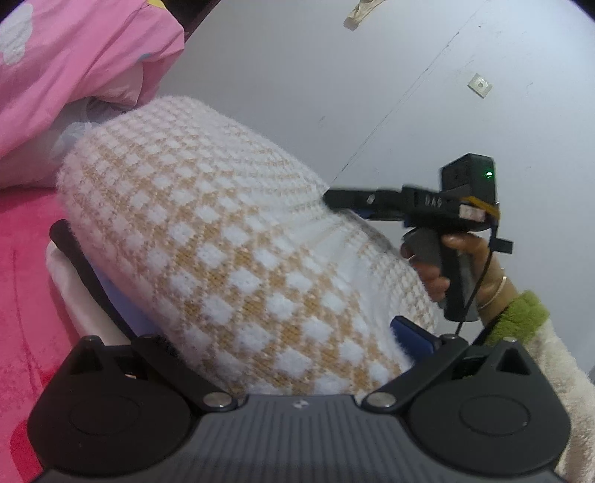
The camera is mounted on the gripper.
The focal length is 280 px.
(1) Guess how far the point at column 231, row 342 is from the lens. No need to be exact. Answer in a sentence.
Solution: Measured from the camera, the point at column 231, row 342 is 8 cm away.
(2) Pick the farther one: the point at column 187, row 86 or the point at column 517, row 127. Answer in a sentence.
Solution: Measured from the camera, the farther of the point at column 187, row 86 and the point at column 517, row 127 is the point at column 187, row 86.
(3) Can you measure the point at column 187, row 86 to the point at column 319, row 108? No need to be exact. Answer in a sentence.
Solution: The vector from the point at column 187, row 86 to the point at column 319, row 108 has a length of 76 cm.
